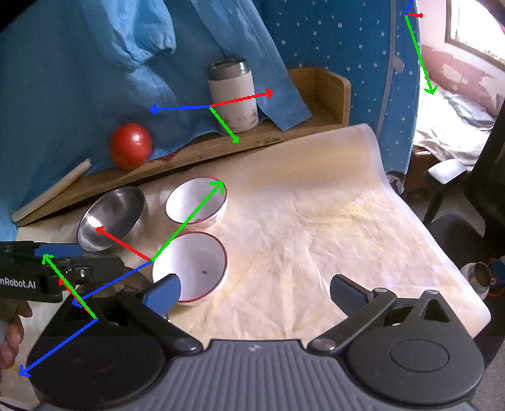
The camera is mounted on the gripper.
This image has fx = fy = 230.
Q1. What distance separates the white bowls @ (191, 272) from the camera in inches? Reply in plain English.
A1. Looking through the camera, the white bowls @ (191, 272) is about 10.4 inches away.

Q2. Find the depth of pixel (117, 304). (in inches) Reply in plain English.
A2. In camera coordinates, pixel (117, 304) has a depth of 2.9 inches.

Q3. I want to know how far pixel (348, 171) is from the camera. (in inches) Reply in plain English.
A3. The distance between the lens and pixel (348, 171) is 12.7 inches.

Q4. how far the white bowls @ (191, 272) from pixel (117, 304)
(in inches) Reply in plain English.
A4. The segment joining the white bowls @ (191, 272) and pixel (117, 304) has a length of 7.7 inches.

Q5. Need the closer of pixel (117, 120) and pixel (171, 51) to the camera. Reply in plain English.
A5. Between pixel (117, 120) and pixel (171, 51), the lens is nearest to pixel (171, 51).

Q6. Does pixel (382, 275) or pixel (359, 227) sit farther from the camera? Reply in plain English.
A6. Of the pair pixel (382, 275) and pixel (359, 227), the one farther out is pixel (359, 227).

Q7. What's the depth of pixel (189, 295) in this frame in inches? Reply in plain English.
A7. The distance between the lens and pixel (189, 295) is 9.7 inches.

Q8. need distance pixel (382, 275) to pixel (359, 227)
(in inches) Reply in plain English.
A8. The estimated distance from pixel (359, 227) to pixel (382, 275) is 2.9 inches.

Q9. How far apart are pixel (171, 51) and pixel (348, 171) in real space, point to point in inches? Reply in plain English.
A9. The actual distance between pixel (171, 51) and pixel (348, 171) is close to 11.7 inches.

